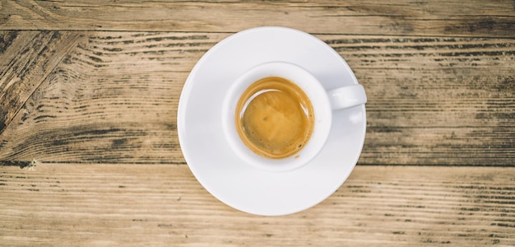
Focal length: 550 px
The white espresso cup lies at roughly 33.0cm from the camera.
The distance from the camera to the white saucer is 35.7cm.
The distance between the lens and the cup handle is 31.6cm.
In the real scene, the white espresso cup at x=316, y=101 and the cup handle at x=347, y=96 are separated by 2.2cm, point to point.
